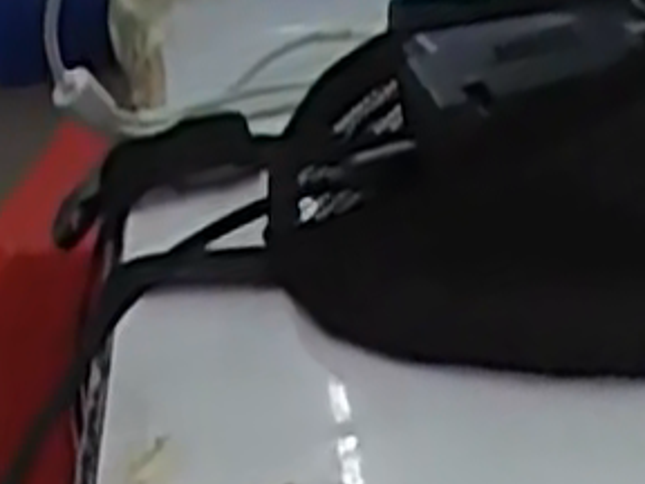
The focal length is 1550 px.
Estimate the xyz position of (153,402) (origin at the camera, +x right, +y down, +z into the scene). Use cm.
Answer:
(-4.8, 4.6, 45.2)

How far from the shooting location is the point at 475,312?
46.7cm

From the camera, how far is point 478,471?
0.417 meters

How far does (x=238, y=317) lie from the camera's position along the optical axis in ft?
1.631

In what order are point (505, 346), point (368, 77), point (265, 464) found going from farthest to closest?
1. point (368, 77)
2. point (505, 346)
3. point (265, 464)

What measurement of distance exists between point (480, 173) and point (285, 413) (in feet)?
0.284

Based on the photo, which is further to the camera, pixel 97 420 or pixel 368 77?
pixel 368 77

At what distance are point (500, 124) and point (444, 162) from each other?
0.020 meters

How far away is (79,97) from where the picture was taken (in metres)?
0.580

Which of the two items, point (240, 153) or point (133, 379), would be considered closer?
point (133, 379)

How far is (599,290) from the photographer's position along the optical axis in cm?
45.5

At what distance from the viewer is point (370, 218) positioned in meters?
0.488

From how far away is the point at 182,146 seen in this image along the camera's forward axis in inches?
22.86

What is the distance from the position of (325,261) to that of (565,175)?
4.05 inches

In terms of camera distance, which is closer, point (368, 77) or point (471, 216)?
point (471, 216)

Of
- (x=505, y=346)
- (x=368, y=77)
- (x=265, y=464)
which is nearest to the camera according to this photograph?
(x=265, y=464)

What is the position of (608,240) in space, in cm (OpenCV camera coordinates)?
(8.3, 0.0, 44.7)

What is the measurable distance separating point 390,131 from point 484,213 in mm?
83

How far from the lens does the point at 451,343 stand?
18.63 inches

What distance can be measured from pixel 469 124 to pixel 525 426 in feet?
0.302

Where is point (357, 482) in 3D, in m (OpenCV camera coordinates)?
(0.009, 0.064, 0.411)

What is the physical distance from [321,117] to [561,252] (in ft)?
0.500

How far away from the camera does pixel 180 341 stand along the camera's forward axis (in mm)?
472
